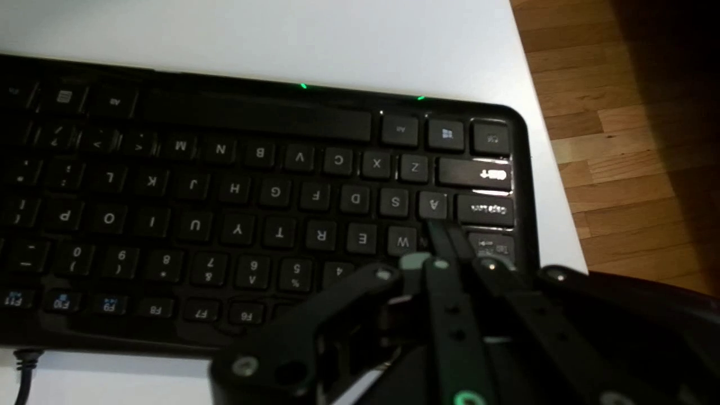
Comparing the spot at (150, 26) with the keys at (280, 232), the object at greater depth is the spot at (150, 26).
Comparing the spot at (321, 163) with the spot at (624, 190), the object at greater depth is the spot at (624, 190).
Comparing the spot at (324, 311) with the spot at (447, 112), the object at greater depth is the spot at (447, 112).
